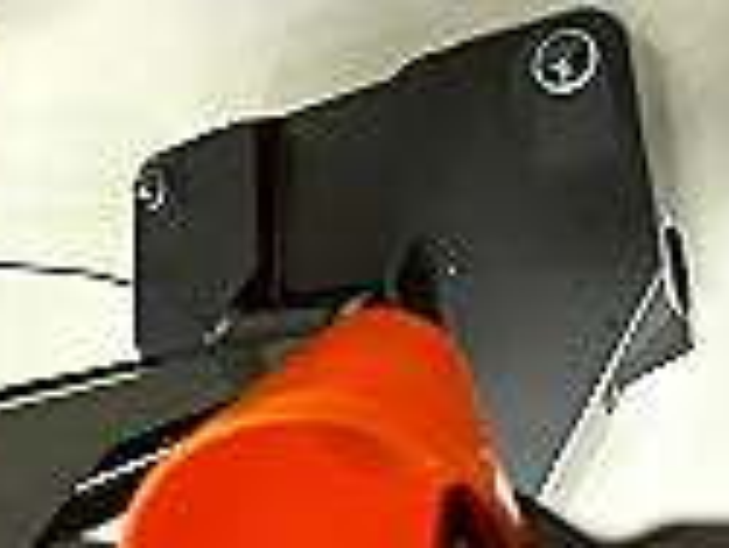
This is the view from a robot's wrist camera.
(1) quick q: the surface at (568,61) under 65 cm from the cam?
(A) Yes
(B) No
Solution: (A)
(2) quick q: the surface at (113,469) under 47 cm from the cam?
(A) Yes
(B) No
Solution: (A)
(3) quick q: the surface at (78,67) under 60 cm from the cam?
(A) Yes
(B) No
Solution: (B)
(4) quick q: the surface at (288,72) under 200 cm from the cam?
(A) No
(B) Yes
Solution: (B)
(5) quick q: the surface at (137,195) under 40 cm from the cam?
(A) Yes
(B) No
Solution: (B)
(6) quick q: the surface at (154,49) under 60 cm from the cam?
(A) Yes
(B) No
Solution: (B)
